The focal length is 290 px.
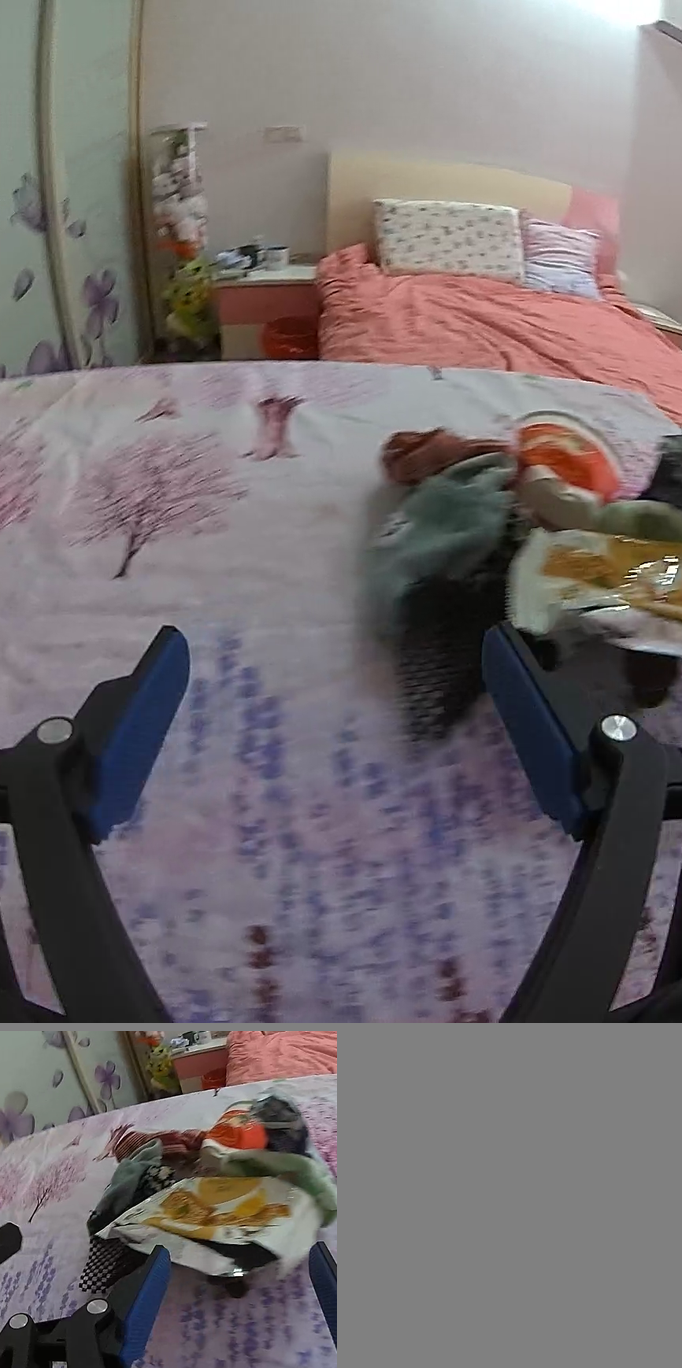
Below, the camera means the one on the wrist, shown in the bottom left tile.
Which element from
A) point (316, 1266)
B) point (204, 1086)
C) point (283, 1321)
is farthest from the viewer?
point (204, 1086)

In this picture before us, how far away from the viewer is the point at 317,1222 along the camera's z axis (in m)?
0.168

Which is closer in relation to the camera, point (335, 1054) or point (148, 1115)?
point (148, 1115)

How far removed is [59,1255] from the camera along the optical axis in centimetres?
29.5

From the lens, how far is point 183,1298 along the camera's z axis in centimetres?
21.2

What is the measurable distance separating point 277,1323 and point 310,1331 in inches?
0.92

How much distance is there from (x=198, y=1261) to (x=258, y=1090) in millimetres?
370

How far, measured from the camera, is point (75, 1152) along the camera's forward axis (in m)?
0.467

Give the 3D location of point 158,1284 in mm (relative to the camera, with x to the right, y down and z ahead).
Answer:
(-5, 33, 108)

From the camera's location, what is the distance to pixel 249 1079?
1.124 meters

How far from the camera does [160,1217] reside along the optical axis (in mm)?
193

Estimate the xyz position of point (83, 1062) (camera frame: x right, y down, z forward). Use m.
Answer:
(-0.561, -0.804, 1.562)

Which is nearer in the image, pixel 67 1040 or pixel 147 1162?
pixel 147 1162

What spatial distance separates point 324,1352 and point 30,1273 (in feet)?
0.950

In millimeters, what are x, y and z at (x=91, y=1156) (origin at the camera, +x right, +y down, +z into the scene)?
(-121, -63, 432)

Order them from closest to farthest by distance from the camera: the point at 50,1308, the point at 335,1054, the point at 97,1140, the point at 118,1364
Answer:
1. the point at 118,1364
2. the point at 50,1308
3. the point at 97,1140
4. the point at 335,1054

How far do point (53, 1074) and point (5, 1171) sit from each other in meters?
1.060

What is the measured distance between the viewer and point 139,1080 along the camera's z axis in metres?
2.315

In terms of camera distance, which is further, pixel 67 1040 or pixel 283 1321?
pixel 67 1040

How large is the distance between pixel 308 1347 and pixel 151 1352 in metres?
0.108

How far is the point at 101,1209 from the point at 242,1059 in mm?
1345

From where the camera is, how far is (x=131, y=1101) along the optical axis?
7.236 ft

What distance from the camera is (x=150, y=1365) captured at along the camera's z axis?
180mm
